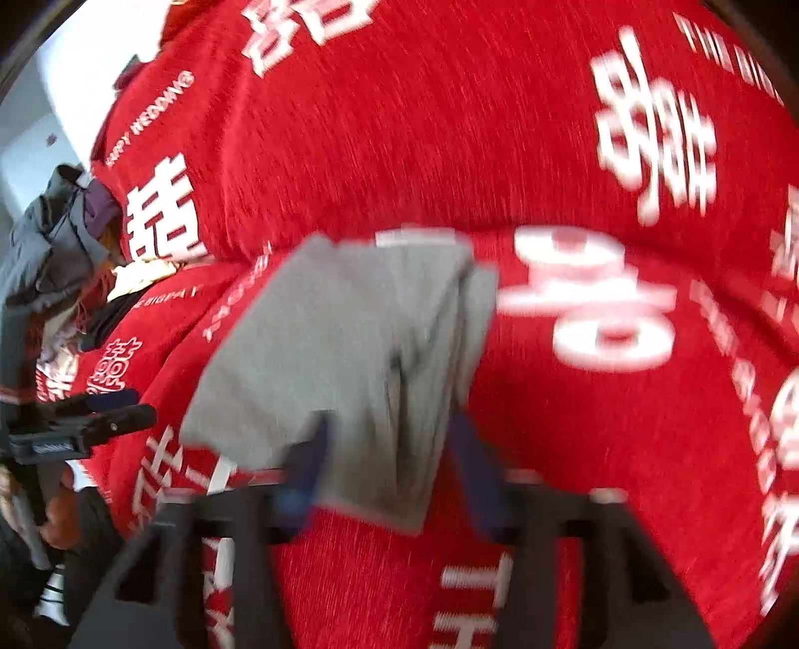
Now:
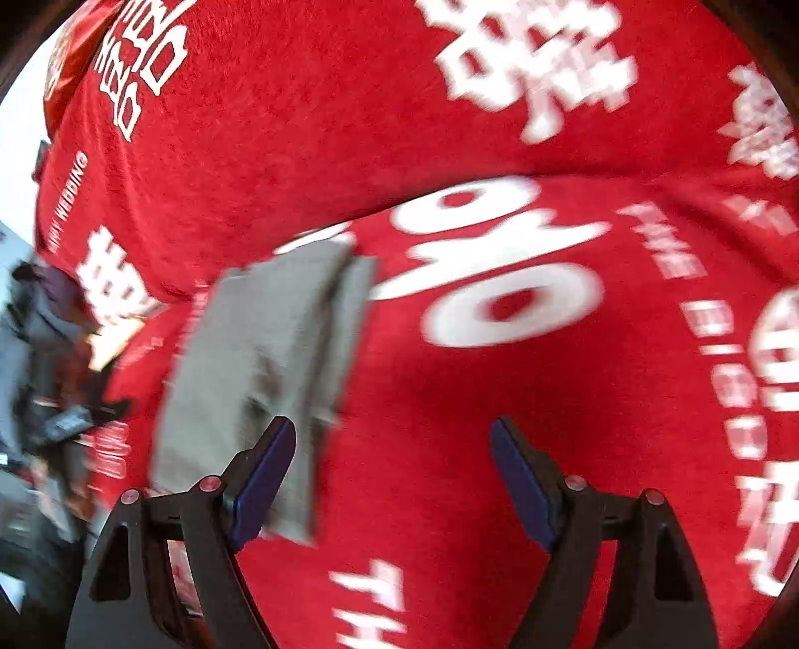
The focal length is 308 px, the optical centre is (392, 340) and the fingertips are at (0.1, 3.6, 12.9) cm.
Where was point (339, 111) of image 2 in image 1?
[501, 130]
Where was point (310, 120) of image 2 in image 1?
[472, 127]
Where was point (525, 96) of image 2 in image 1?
[646, 177]
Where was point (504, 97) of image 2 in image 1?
[631, 172]
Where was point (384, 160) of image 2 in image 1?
[522, 186]
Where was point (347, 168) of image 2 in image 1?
[488, 181]
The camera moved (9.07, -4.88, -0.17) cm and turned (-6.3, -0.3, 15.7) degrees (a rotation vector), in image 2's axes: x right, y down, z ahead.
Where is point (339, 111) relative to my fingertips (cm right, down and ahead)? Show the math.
In image 1: (501, 130)
Lens distortion: too large to triangulate
Depth ≈ 21.0 cm
Right of the camera ≈ -4.6 cm
Down from the camera ≈ -20.0 cm
Offset = (right, down, depth) - fingertips = (-4.6, -20.0, 21.0) - (0.1, 3.6, 12.9) = (-4.7, -23.6, 8.1) cm
Between the fingers? no
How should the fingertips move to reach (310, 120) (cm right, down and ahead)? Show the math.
In image 1: (472, 127)
Lens distortion: too large to triangulate
Depth ≈ 21.8 cm
Right of the camera ≈ -7.4 cm
Down from the camera ≈ -19.9 cm
Offset = (right, down, depth) - fingertips = (-7.4, -19.9, 21.8) - (0.1, 3.6, 12.9) = (-7.5, -23.5, 8.9) cm
Between the fingers? no
